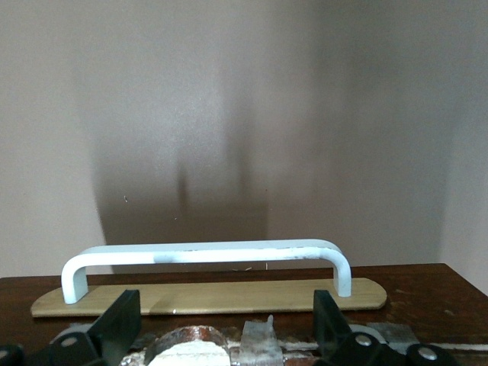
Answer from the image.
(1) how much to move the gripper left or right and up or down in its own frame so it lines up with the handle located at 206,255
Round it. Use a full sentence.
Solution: Aligning the claw with the handle located at 206,255 in gripper coordinates takes 1 centimetre left and 2 centimetres up.
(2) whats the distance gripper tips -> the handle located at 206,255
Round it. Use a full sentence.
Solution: From the fingertips, the distance to the handle located at 206,255 comes to 3 centimetres.
